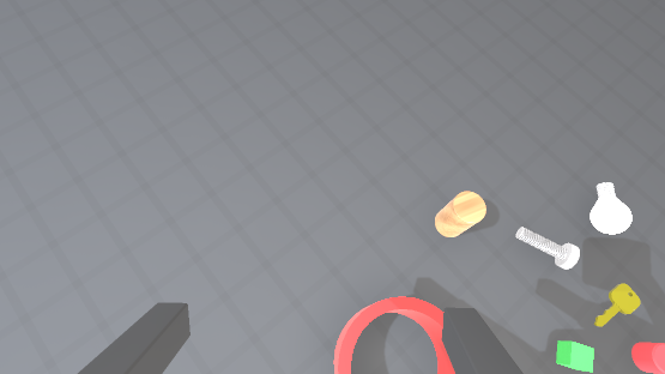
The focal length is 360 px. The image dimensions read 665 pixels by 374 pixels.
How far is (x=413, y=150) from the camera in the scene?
14.23 inches

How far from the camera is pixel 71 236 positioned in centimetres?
31.3

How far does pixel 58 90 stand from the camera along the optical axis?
36.4 cm

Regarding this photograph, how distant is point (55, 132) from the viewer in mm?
348

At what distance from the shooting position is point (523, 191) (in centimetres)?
35.1

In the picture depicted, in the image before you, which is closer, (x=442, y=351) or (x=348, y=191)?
(x=442, y=351)

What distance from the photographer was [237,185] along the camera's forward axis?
33.8 cm

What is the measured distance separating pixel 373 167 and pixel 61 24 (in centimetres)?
35.9

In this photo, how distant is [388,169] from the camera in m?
0.352

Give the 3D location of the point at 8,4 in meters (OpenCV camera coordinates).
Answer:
(-0.341, -0.193, 0.400)

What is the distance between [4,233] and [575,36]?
2.033ft

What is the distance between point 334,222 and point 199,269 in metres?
0.122

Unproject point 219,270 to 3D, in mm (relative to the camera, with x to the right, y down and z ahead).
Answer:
(-94, 70, 309)

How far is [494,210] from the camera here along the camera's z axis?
1.122 feet

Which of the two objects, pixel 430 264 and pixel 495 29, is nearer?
pixel 430 264

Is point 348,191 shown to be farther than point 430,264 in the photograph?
Yes

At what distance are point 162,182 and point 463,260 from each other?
0.922 feet

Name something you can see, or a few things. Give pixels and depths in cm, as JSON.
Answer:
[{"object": "key", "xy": [618, 303], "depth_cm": 31.2}, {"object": "bolt", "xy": [560, 253], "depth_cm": 31.3}, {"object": "cylinder", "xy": [460, 213], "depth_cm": 28.7}, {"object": "block", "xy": [575, 355], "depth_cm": 28.0}, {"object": "bulb", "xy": [610, 211], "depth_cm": 31.7}]
